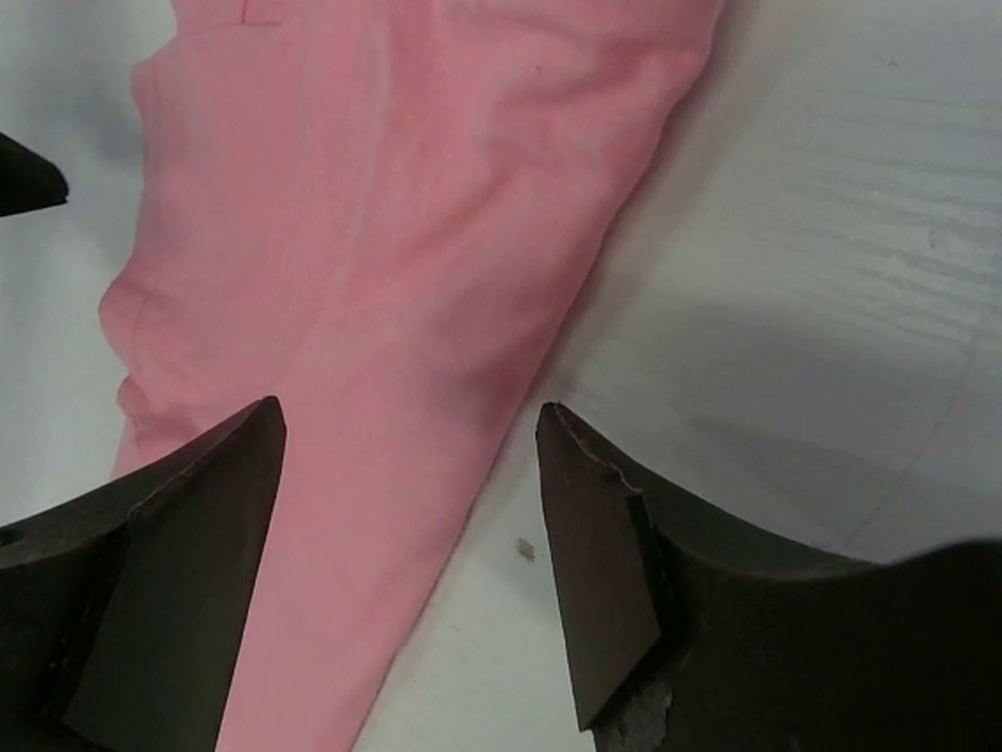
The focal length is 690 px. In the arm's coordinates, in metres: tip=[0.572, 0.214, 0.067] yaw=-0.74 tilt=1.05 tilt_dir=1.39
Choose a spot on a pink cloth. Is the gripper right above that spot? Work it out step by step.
Pink cloth: at (405, 117)
Spot straight below the gripper: (514, 398)
Error right in the picture ≈ -0.033 m
Error up in the picture ≈ 0.075 m
Picture right, in the arm's axes = (cos(yaw), sin(yaw)) = (cos(-0.74), sin(-0.74)) = (0.738, -0.674)
Picture up, in the arm's axes = (-sin(yaw), cos(yaw)) = (0.674, 0.738)
Move = error right × picture right + error up × picture up = -0.033 × (0.738, -0.674) + 0.075 × (0.674, 0.738) = (0.026, 0.078) m
New position = tip + move = (0.572, 0.214) + (0.026, 0.078) = (0.598, 0.292) m
Distance to move = √(0.026² + 0.078²) = 0.082 m
Lined up (within 0.02 m)? 0.082 ≥ 0.02, so no
